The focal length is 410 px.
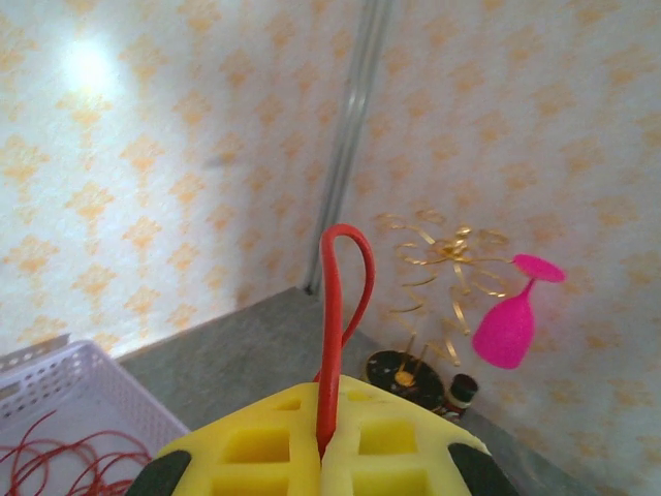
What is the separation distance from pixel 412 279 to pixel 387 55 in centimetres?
43.3

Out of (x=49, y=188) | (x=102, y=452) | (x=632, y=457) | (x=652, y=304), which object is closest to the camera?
(x=49, y=188)

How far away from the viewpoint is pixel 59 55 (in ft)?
1.422

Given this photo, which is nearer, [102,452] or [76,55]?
[76,55]

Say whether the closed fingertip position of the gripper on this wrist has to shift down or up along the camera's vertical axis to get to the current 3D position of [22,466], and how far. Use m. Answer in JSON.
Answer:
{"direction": "down", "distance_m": 0.229}

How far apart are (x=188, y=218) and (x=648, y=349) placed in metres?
0.727

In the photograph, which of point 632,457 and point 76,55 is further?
point 632,457

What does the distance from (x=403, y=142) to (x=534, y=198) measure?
25.6 cm

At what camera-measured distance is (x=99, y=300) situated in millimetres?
605

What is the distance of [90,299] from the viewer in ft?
1.943

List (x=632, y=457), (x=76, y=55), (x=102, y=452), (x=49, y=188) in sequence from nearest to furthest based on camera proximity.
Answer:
(x=76, y=55) < (x=49, y=188) < (x=102, y=452) < (x=632, y=457)

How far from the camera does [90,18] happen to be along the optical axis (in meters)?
0.438

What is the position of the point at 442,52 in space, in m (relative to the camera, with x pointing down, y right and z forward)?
(-0.335, 0.199, 0.687)

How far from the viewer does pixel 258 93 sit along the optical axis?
2.122 feet

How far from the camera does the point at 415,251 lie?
81.1 centimetres

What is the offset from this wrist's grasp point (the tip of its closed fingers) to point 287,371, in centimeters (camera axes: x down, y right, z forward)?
(18.4, -6.9, 63.2)

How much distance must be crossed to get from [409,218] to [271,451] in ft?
2.477

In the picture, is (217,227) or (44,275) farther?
(217,227)

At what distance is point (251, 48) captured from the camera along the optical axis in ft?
1.965

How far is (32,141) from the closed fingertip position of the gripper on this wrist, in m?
0.511

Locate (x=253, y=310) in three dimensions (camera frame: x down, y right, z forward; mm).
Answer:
(130, -152, 858)

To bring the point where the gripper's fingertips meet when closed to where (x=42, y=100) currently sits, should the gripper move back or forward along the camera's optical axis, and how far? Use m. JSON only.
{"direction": "forward", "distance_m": 0.347}

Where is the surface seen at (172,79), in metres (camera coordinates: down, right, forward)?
(-0.225, -0.202, 0.535)

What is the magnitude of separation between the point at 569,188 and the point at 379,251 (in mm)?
374

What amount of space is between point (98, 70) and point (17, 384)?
1.339 feet

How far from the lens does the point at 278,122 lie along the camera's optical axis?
704 millimetres

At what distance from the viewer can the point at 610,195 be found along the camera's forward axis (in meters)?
0.580
